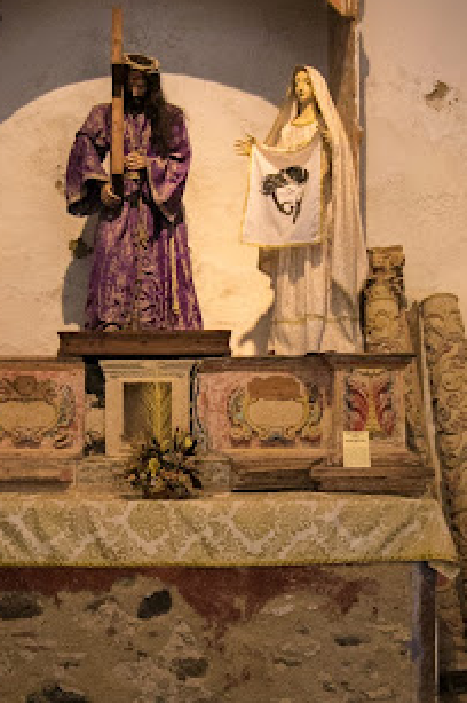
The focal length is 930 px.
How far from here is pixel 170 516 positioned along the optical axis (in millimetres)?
4593

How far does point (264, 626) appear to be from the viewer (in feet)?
15.1

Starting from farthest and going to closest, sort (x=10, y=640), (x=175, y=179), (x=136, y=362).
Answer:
(x=175, y=179)
(x=136, y=362)
(x=10, y=640)

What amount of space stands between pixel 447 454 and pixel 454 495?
29 centimetres

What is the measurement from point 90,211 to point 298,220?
1.47 m

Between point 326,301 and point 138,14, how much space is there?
2923 millimetres

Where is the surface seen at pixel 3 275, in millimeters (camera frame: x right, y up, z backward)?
(-1732, 566, -6935)

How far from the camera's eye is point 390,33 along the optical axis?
23.6 feet

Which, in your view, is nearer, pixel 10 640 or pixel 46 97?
pixel 10 640

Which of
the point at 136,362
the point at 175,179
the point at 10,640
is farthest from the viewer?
the point at 175,179

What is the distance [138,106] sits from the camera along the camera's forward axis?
6443 millimetres

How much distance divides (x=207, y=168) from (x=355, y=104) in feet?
4.50

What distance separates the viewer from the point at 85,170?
622 centimetres

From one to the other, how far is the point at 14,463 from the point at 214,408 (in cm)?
116

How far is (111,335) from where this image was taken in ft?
17.8

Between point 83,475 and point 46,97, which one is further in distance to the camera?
point 46,97

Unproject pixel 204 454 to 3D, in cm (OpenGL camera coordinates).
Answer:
(-16, -58, -522)

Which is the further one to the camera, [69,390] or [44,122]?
[44,122]

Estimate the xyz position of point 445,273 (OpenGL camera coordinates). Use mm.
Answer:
(1555, 568, -7006)

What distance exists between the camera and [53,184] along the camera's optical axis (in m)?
7.03

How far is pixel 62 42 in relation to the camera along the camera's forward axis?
7.11 m

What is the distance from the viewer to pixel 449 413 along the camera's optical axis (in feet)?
20.8

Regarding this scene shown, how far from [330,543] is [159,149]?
10.4 feet
